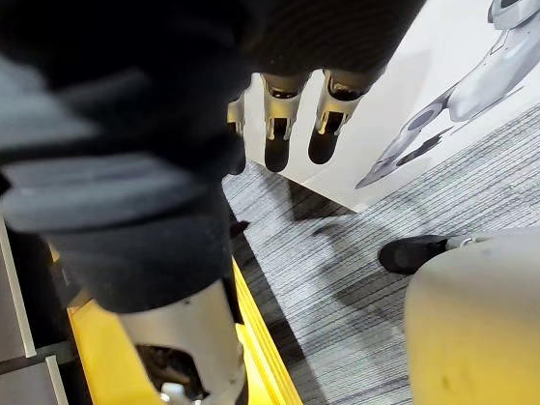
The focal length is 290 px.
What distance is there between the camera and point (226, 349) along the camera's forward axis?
3.19 inches

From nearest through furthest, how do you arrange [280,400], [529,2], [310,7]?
[310,7] < [529,2] < [280,400]

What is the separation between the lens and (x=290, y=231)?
64.2 cm

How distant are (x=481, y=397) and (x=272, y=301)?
0.575 metres

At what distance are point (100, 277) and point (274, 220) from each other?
1.970 ft

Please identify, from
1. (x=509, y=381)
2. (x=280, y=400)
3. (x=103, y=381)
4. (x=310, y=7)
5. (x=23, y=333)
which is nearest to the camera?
(x=310, y=7)

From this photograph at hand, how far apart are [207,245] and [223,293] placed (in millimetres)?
17

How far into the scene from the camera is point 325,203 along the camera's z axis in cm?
60.7

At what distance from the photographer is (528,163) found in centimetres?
46.2

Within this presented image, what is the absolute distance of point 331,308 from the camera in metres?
0.591

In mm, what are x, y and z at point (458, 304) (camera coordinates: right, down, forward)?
(84, 46, 131)

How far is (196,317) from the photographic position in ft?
0.228

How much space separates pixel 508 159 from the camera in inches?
18.64

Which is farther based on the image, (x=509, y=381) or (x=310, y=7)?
(x=509, y=381)

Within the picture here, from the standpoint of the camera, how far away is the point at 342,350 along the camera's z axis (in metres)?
0.578

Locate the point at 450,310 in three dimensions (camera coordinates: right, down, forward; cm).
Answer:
(8.2, 4.9, 13.4)

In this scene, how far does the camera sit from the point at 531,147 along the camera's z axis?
462mm

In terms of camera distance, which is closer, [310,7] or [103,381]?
[310,7]

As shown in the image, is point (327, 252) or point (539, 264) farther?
point (327, 252)

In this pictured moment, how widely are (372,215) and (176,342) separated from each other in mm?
528

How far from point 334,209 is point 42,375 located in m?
0.944

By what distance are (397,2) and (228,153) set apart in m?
0.048

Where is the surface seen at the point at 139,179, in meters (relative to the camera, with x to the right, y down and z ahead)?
(-0.024, -0.004, 0.052)
